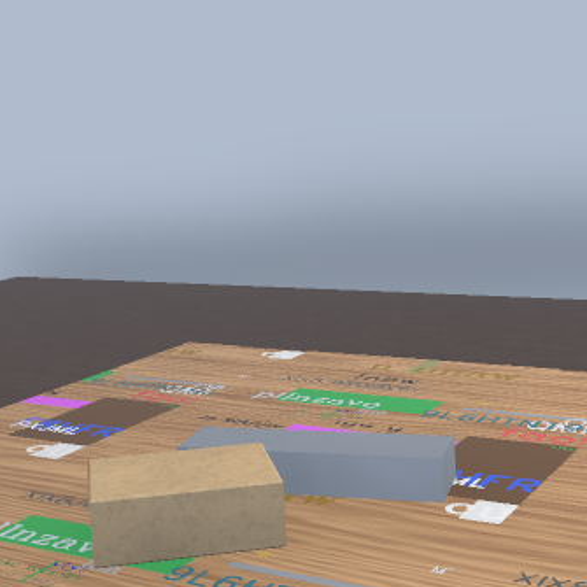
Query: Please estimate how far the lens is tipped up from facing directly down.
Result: 81°
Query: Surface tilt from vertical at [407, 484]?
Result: 0°
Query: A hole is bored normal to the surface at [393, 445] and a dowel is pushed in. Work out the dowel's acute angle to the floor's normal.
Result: 0°
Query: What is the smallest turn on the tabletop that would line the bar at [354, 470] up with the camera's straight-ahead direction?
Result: 73°
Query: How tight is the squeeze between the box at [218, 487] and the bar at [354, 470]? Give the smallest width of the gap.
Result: 1 cm
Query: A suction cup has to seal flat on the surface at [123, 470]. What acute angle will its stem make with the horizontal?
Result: 90°
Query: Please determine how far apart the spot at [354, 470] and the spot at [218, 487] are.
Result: 7 cm
